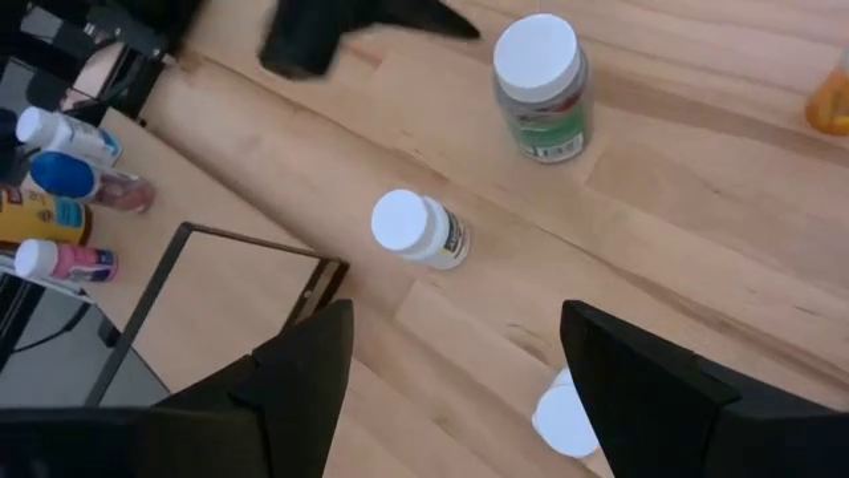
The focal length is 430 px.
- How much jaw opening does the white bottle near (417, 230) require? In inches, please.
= 1.8
